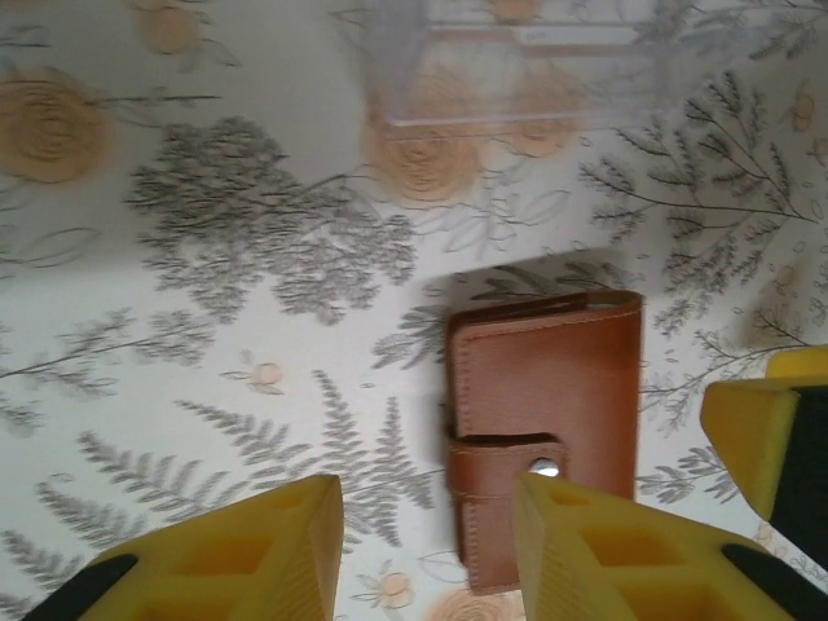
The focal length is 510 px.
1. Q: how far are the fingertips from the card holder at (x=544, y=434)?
8.9 cm in a straight line.
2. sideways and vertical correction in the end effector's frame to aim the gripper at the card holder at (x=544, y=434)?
Move 4.1 cm to the right and 4.1 cm down.
